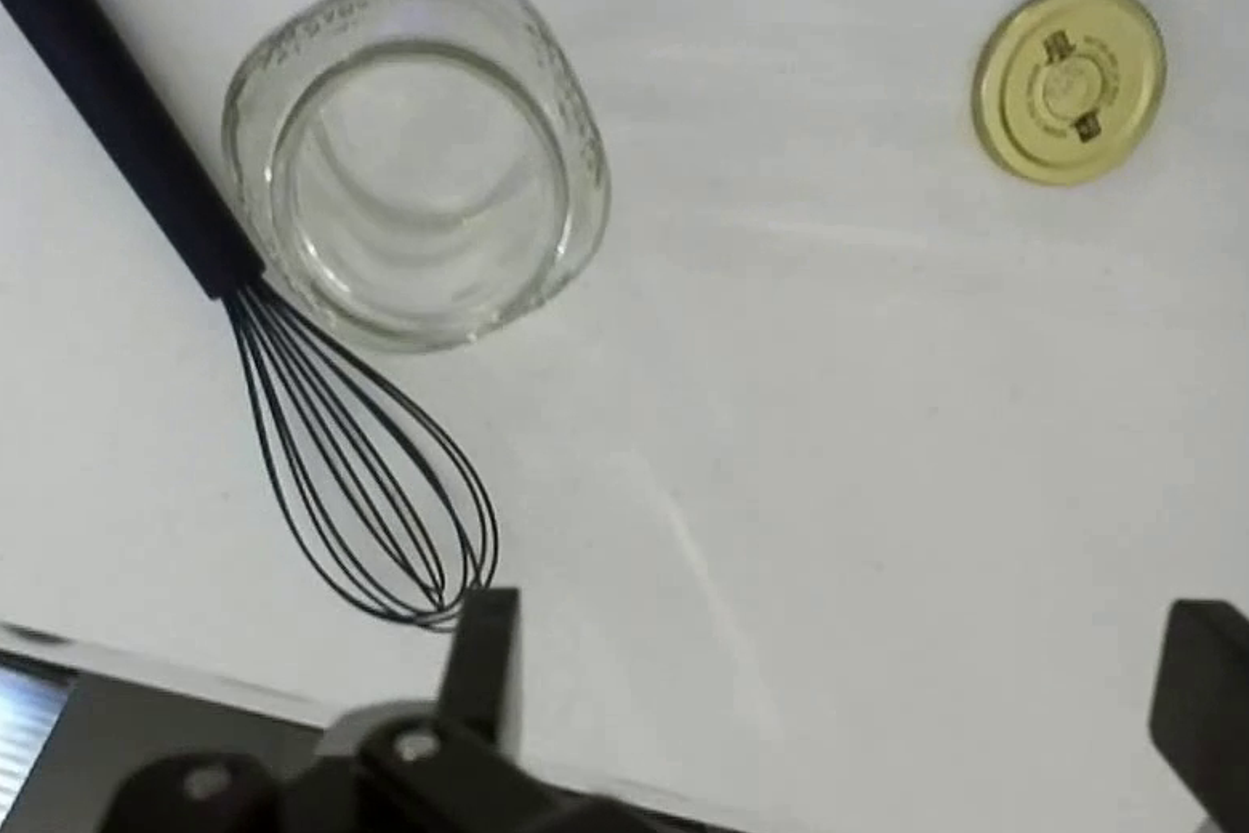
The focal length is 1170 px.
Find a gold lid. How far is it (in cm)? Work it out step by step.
Position in the image: (1068, 77)
Edges: (974, 84), (1163, 84)
Size in pixels = 1163 - 974 = 189 px
True size: about 6.7 cm
Depth = focal length * true size / size in pixels = 1170 * 6.7 / 189 = 41.5 cm
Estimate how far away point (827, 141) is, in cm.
40.6
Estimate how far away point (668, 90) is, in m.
0.392
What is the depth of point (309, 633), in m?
0.457
